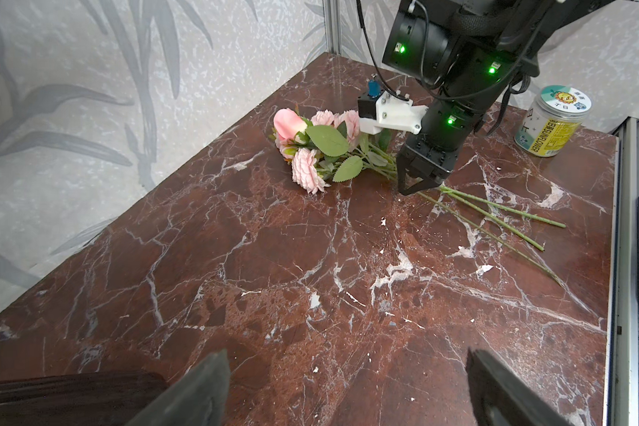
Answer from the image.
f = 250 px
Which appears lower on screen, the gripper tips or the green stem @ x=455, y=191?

The gripper tips

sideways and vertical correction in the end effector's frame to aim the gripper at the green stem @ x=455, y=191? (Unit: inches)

7.3 inches right, then 2.5 inches down

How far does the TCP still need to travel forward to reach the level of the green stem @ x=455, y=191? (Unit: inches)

13.5 inches

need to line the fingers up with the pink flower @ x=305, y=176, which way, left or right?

Left

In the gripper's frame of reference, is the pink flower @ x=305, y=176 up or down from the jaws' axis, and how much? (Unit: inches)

1.4 inches down

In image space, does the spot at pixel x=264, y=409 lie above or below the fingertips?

Below

